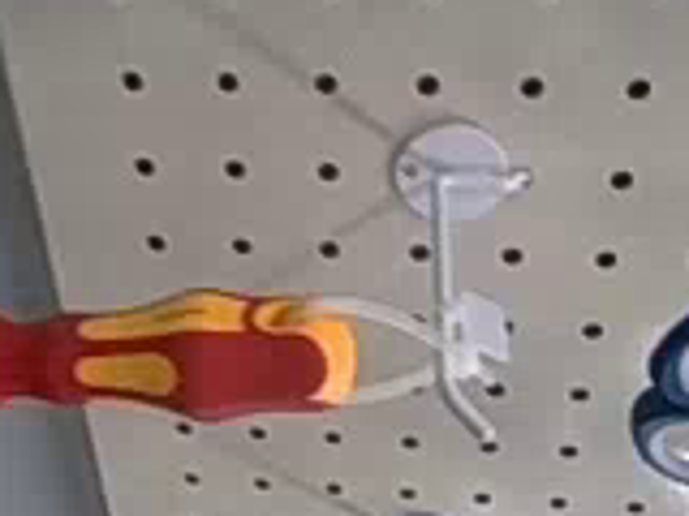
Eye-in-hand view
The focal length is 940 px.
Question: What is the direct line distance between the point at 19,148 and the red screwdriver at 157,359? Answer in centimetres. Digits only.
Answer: 14.5

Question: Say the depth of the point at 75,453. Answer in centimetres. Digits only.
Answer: 41.8

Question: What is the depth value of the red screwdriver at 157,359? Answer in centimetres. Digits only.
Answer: 21.5

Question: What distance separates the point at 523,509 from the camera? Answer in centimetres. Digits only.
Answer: 37.0

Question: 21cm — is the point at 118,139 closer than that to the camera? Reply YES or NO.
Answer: NO

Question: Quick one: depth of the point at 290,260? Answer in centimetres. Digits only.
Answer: 30.8

